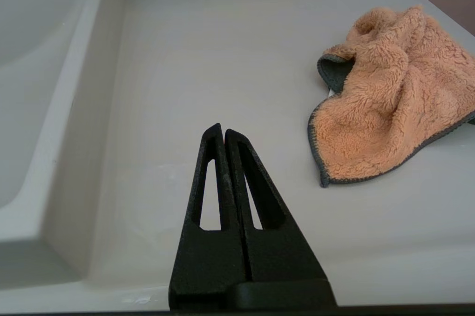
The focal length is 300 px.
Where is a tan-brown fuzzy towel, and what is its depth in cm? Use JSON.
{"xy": [398, 98], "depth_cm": 22.4}
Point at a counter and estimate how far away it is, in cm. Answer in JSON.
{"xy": [231, 65], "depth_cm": 29.2}
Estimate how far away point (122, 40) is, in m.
0.334
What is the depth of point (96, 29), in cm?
25.1
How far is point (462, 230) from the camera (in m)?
0.186
